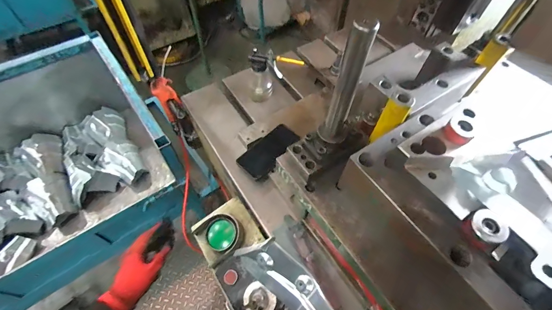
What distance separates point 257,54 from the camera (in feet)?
2.42

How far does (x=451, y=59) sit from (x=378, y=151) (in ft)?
0.99

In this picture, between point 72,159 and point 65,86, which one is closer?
point 65,86

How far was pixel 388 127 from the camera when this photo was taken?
1.653 feet

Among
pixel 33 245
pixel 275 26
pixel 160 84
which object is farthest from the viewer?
pixel 275 26

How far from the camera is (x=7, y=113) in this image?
38.70 inches

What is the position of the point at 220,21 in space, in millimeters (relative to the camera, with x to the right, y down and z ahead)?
(-507, -1228, 2577)

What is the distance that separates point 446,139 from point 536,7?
0.23m

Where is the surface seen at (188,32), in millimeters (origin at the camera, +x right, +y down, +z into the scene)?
(-770, -1085, 2479)

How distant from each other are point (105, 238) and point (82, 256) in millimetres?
99

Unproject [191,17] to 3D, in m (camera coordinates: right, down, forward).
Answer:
(-0.731, -1.189, 2.421)

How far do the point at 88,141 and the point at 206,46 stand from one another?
5.615 ft

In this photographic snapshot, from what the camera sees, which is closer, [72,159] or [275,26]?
[72,159]

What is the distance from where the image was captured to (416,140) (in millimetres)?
413

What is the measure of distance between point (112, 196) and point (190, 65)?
1.81 metres

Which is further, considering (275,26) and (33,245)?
(275,26)

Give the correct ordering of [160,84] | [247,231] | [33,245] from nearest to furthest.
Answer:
1. [247,231]
2. [160,84]
3. [33,245]

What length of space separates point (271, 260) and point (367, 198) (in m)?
0.23

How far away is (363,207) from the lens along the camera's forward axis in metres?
0.49

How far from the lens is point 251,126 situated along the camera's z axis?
73.8 centimetres

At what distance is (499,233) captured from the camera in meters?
0.36

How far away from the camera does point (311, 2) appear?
8.317 ft

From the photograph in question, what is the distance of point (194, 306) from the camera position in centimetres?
121.3
